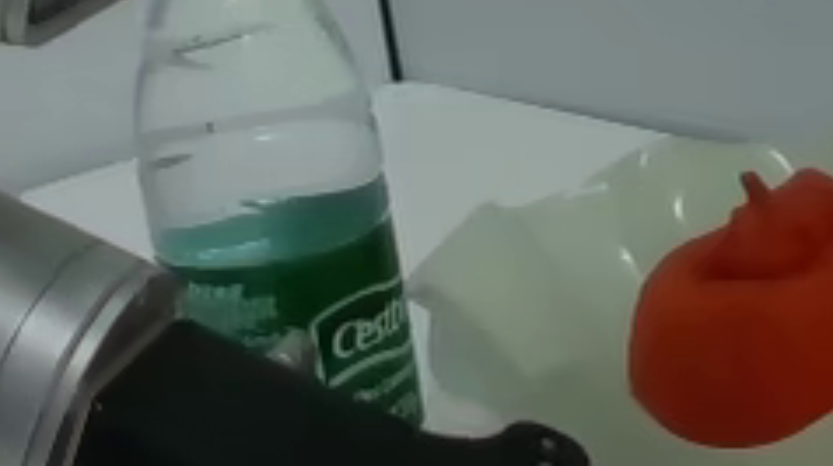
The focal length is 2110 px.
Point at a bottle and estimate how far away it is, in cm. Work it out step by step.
Pixel: (260, 141)
Endpoints: (141, 164), (373, 125)
Span in pixels = sqrt((373 - 141)^2 + (164 - 125)^2) = 235 px
Actual span ≈ 5.6 cm
Depth = focal length * actual span / span in pixels = 2110 * 5.6 / 235 = 50.3 cm
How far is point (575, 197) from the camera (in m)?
0.61
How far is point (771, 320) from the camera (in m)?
0.51
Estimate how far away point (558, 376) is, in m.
0.54
